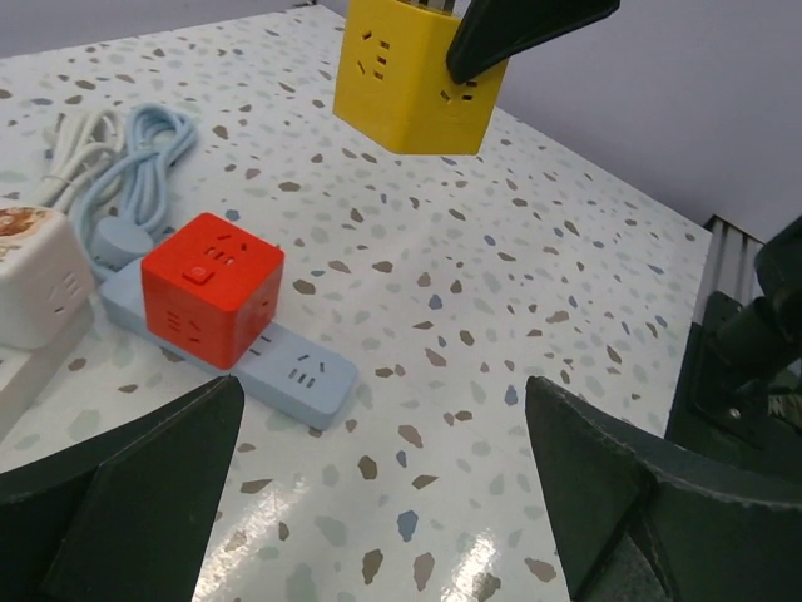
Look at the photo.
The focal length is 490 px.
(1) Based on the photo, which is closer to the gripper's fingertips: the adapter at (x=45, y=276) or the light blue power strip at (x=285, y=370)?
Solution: the light blue power strip
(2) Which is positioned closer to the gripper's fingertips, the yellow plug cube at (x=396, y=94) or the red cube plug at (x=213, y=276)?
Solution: the yellow plug cube
